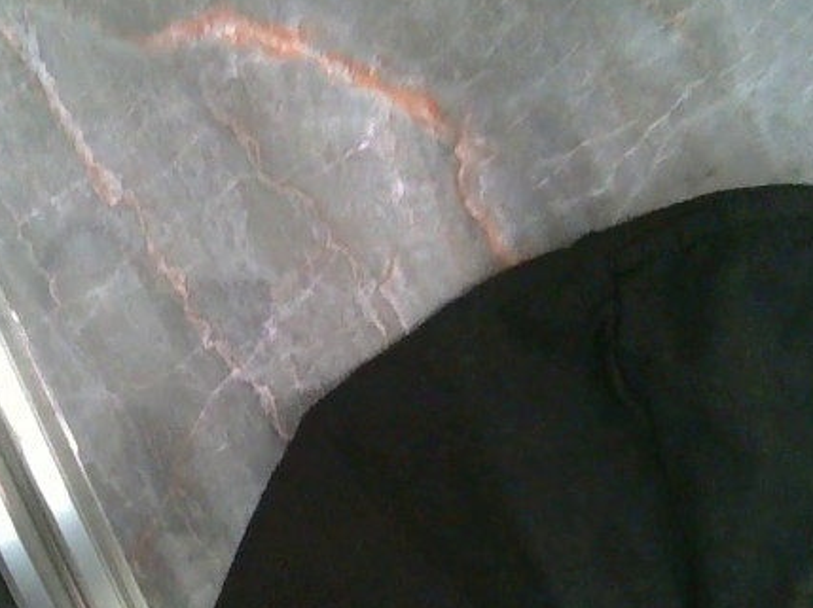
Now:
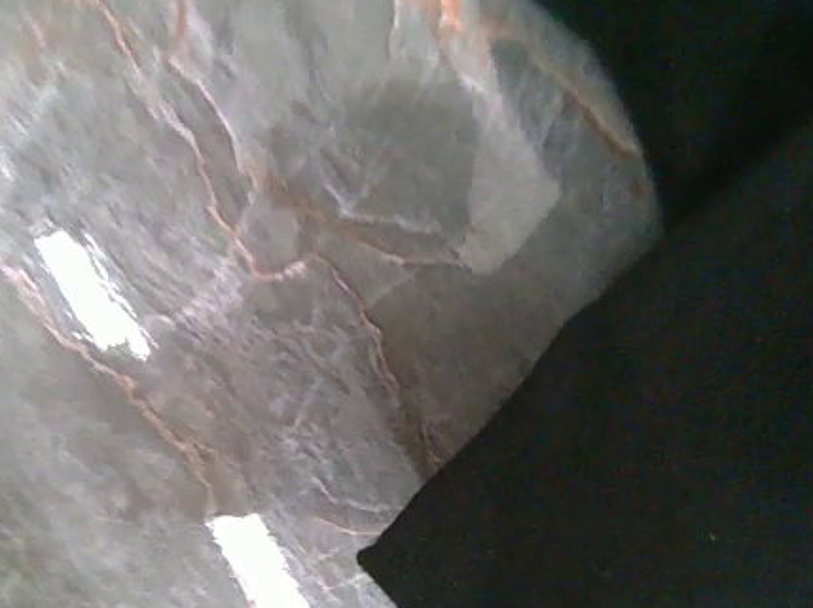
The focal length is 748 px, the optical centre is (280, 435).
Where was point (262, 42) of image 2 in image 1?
[430, 288]
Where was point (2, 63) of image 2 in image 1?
[285, 273]
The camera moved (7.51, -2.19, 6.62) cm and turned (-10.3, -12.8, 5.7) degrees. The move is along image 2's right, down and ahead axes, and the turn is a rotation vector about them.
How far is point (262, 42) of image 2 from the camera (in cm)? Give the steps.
In image 1: (430, 288)
Lens distortion: small
Corrected for the turn = (430, 288) rotated by (10.3, 12.8, -5.7) degrees = (605, 99)
Shift in x = 605 − 262 = 343 px
Pixels from centre = 605 − 280 = 325 px
Depth = (focal length × move right − pixels from centre × move ahead) / shift = (748 × 7.51 − 325 × 6.62) / 343 = (5617.48 − 2151.5) / 343 = 3465.98 / 343 = 10.1 cm
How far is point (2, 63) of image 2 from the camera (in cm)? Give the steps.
In image 1: (285, 273)
Lens distortion: small
Corrected for the turn = (285, 273) rotated by (10.3, 12.8, -5.7) degrees = (436, 110)
Shift in x = 436 − 2 = 434 px
Pixels from centre = 436 − 280 = 156 px
Depth = (focal length × move right − pixels from centre × move ahead) / shift = (748 × 7.51 − 156 × 6.62) / 434 = (5617.48 − 1032.72) / 434 = 4584.76 / 434 = 10.6 cm
